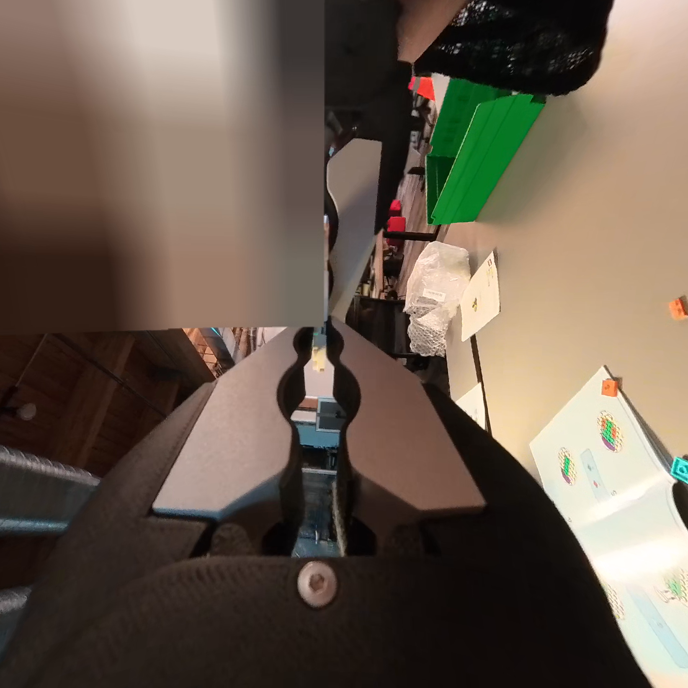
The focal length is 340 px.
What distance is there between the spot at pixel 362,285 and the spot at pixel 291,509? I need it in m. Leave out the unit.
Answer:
4.373
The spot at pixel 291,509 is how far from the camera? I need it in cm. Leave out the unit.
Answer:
7.2
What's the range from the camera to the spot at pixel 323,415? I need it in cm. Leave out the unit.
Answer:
240.9
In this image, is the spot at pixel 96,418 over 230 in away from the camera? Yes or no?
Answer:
No.
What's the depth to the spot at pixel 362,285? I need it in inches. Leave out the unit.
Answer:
172.0
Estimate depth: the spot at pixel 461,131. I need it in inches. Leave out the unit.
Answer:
31.2
